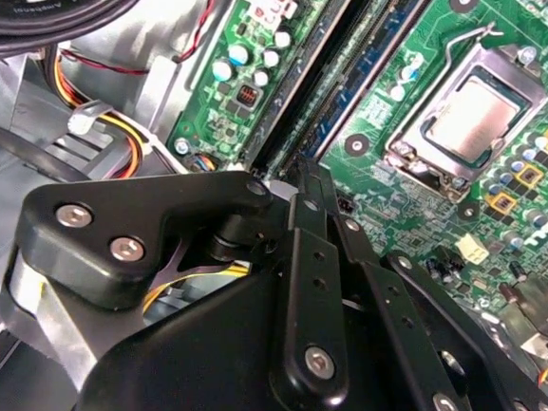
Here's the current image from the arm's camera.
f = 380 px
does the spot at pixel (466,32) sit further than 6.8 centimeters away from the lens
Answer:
Yes.
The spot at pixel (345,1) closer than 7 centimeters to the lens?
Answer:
No.
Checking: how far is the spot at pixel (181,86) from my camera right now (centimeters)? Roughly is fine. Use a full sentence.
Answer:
The spot at pixel (181,86) appears at a camera distance of 18 centimeters.
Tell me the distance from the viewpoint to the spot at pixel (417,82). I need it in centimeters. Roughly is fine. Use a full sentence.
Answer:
The range from the camera to the spot at pixel (417,82) is 17 centimeters.
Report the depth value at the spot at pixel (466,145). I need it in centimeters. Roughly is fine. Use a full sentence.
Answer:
The camera is separated from the spot at pixel (466,145) by 18 centimeters.
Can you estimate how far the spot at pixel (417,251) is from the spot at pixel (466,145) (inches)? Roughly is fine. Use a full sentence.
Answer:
A straight line from the spot at pixel (466,145) to the spot at pixel (417,251) would be 3 inches long.
